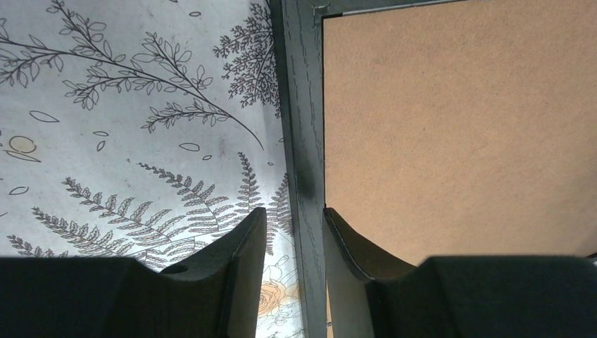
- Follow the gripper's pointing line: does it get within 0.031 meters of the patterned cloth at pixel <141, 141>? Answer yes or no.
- no
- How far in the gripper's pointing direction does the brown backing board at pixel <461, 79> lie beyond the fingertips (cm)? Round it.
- That'd be 6 centimeters.
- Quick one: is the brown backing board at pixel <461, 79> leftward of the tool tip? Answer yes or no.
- no
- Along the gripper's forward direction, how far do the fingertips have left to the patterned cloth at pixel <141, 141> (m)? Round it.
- Close to 0.01 meters.
